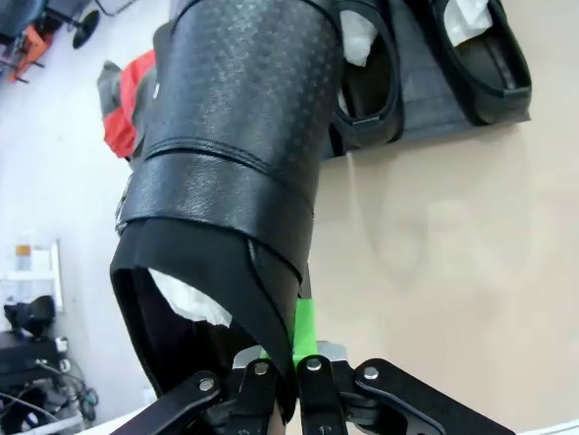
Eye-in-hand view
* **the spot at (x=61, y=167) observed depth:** 219.7 centimeters
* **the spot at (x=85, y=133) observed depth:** 210.0 centimeters
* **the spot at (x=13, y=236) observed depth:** 247.5 centimeters
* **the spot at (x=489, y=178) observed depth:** 38.2 centimeters
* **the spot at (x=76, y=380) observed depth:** 197.7 centimeters
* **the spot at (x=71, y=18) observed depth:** 214.1 centimeters
